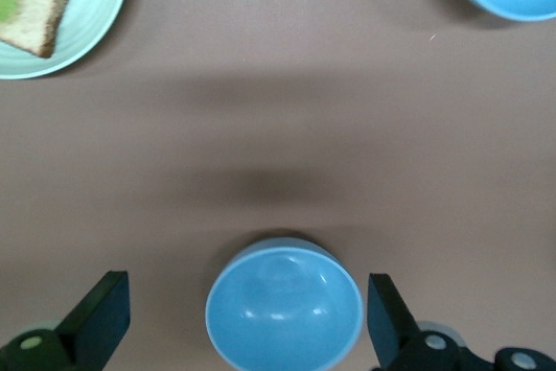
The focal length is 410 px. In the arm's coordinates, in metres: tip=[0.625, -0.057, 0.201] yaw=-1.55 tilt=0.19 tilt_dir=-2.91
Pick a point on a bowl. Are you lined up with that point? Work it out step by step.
Bowl: pixel (285, 306)
Where the gripper would land: (255, 138)
Error right in the picture ~ 0.025 m
Error up in the picture ~ -0.167 m
Picture right, in the arm's axes = (cos(yaw), sin(yaw)) = (cos(-1.55), sin(-1.55)) = (0.021, -1.000)
Picture up, in the arm's axes = (-sin(yaw), cos(yaw)) = (1.000, 0.021)
Move = error right * picture right + error up * picture up = 0.025 * (0.021, -1.000) + (-0.167) * (1.000, 0.021) = (-0.166, -0.029) m
New position = tip + move = (0.625, -0.057) + (-0.166, -0.029) = (0.459, -0.086) m
Length of the move = sqrt((-0.166)**2 + (-0.029)**2) = 0.169 m
Lined up (within 0.02 m)? 0.169 >= 0.02, so no
